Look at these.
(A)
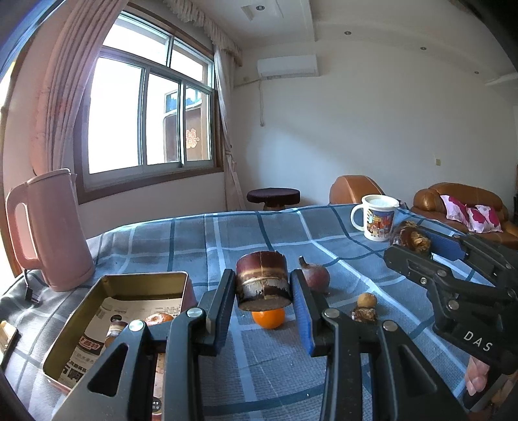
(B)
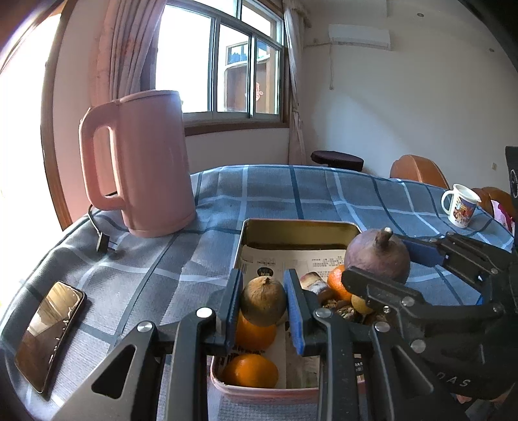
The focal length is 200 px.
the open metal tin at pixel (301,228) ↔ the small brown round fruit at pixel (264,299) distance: 6.7 inches
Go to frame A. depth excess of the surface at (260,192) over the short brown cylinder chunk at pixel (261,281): 88.3 inches
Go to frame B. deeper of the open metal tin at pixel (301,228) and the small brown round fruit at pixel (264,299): the open metal tin
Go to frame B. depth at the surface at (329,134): 91.0 inches
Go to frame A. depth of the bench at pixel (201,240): 16.2 inches
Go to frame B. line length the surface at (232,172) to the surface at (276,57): 89.0 inches
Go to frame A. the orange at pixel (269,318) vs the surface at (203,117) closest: the orange at pixel (269,318)
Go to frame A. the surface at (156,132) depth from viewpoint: 55.9 inches
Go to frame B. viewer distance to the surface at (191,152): 46.0 inches
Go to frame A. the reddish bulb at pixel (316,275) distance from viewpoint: 9.8 inches
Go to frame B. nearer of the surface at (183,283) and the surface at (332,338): the surface at (332,338)
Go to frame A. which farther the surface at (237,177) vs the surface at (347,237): the surface at (237,177)
